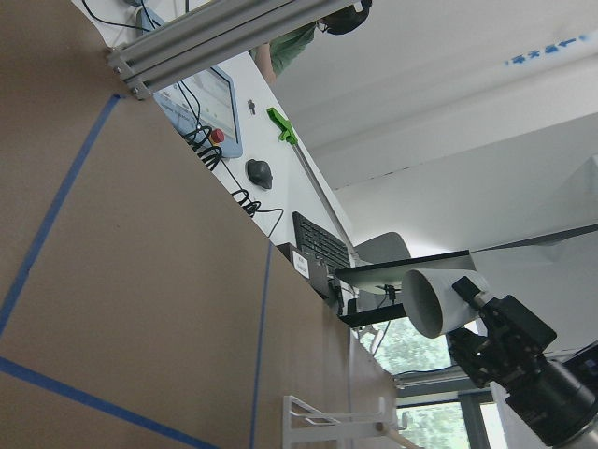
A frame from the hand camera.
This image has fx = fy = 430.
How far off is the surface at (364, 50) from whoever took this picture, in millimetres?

2569

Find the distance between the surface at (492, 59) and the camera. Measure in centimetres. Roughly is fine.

251

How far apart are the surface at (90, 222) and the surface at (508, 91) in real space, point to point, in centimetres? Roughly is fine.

241

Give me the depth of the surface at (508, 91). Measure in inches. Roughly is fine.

92

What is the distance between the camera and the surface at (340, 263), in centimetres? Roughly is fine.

152

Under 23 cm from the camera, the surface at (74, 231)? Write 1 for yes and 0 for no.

0

